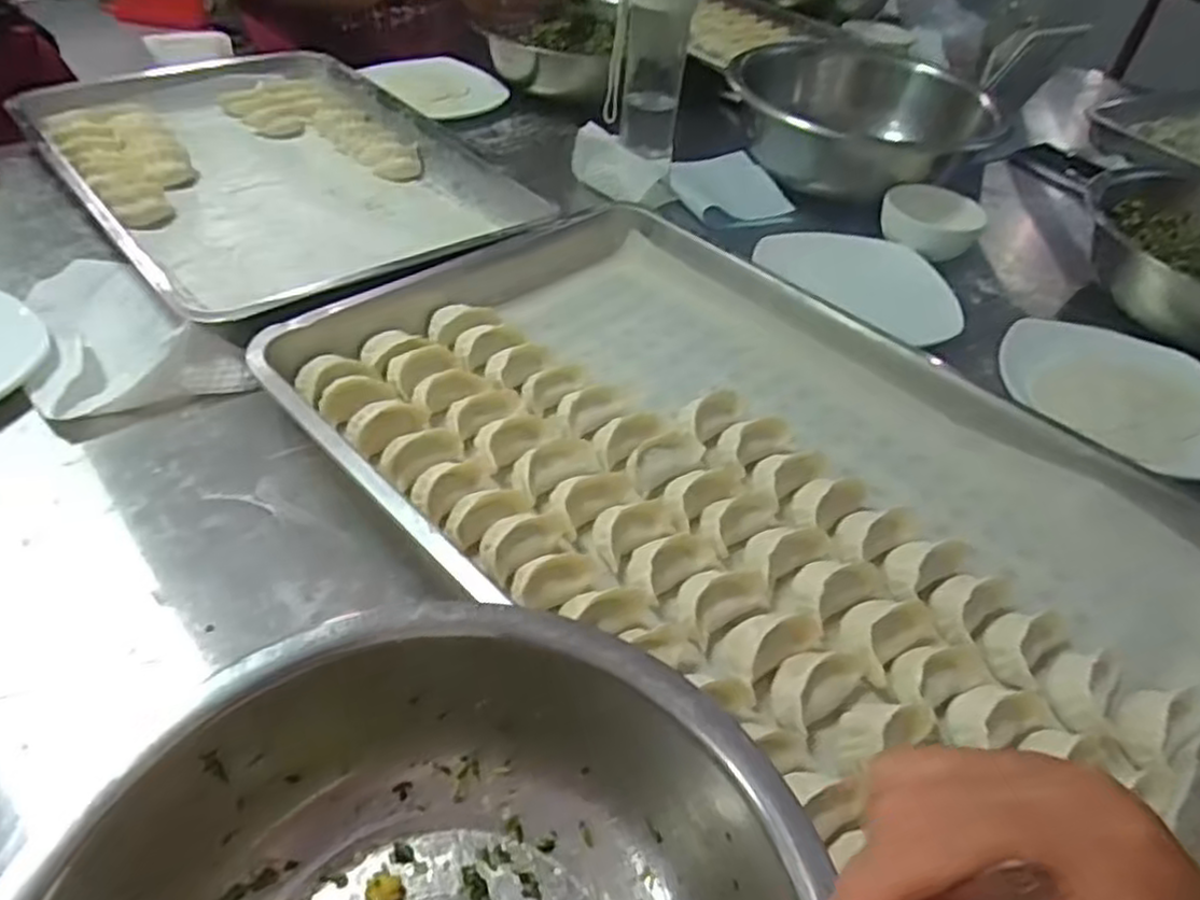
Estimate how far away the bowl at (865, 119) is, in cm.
90.4
